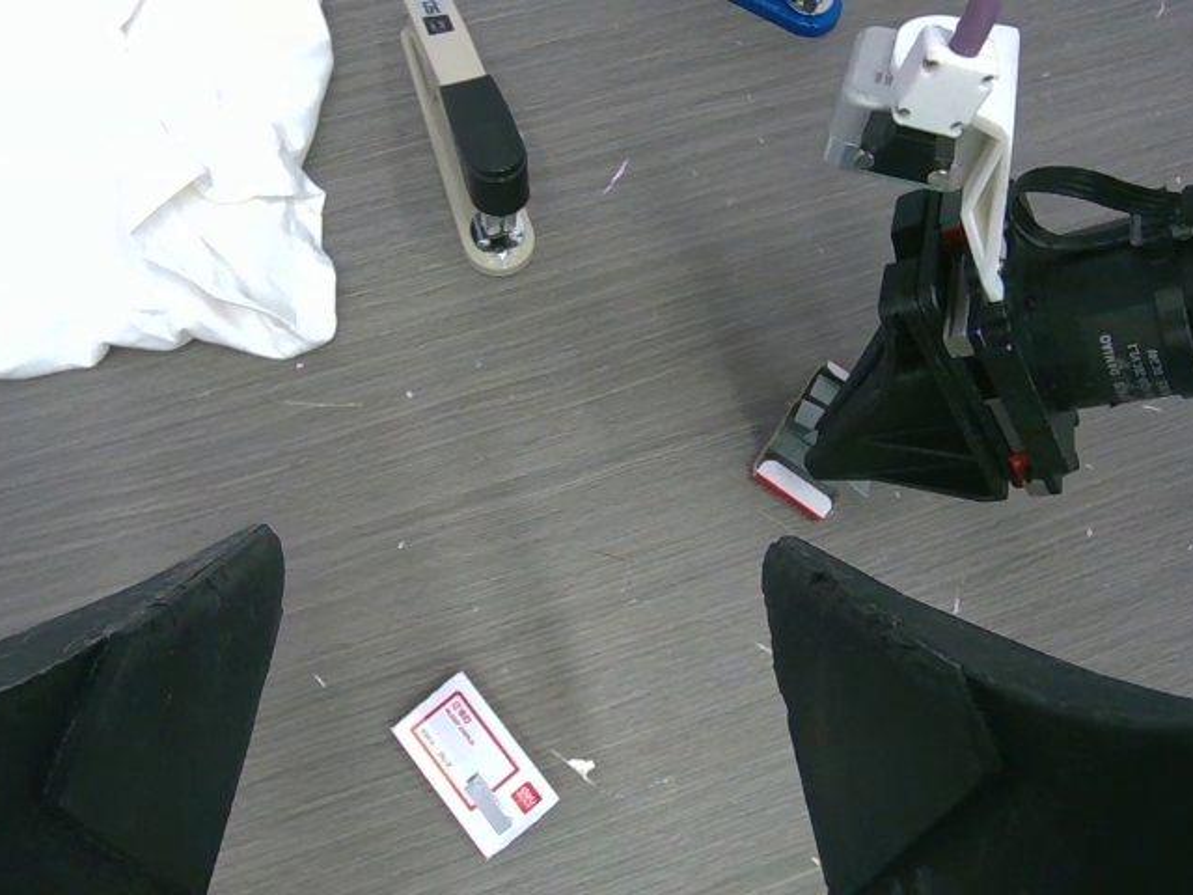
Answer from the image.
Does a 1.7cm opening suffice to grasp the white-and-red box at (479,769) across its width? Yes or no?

no

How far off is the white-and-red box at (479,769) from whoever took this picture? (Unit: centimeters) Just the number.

34

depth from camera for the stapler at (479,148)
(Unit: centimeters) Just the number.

35

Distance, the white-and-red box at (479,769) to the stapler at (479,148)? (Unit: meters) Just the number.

0.27

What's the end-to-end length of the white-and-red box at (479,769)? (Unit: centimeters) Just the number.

7

